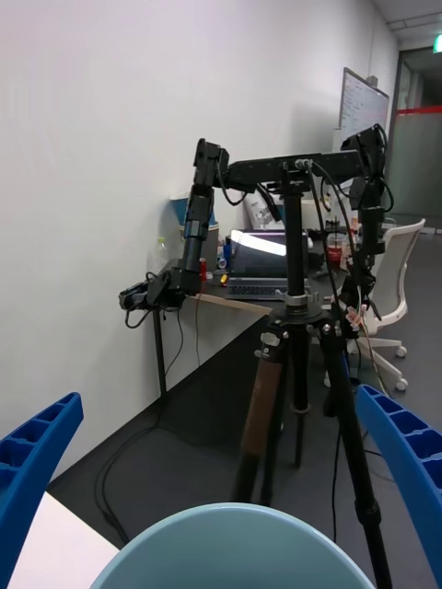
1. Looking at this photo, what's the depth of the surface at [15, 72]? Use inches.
42.9 in
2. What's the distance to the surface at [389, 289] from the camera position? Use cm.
210.6 cm
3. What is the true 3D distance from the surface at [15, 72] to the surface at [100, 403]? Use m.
1.279 m
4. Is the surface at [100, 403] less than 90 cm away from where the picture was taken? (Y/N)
N
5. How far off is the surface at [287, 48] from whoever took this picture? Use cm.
247.8 cm
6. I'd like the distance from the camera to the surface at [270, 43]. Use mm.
2273 mm
